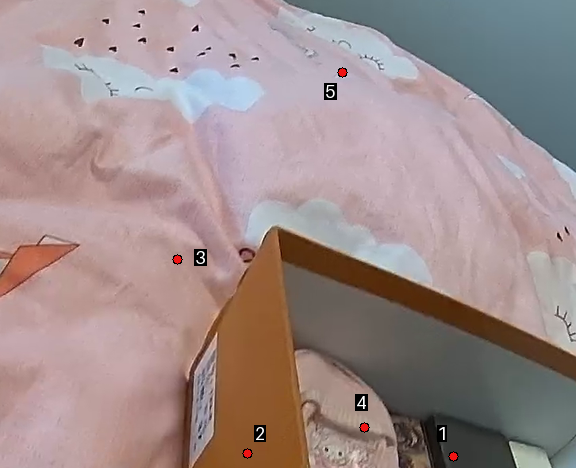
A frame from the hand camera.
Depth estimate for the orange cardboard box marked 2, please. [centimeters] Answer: 20.1 centimetres
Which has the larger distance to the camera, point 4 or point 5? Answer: Point 5
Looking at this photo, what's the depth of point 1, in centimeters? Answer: 33.9 centimetres
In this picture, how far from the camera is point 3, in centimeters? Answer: 36.4 centimetres
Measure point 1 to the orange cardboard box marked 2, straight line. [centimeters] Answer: 19.0 centimetres
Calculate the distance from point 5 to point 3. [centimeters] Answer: 54.8 centimetres
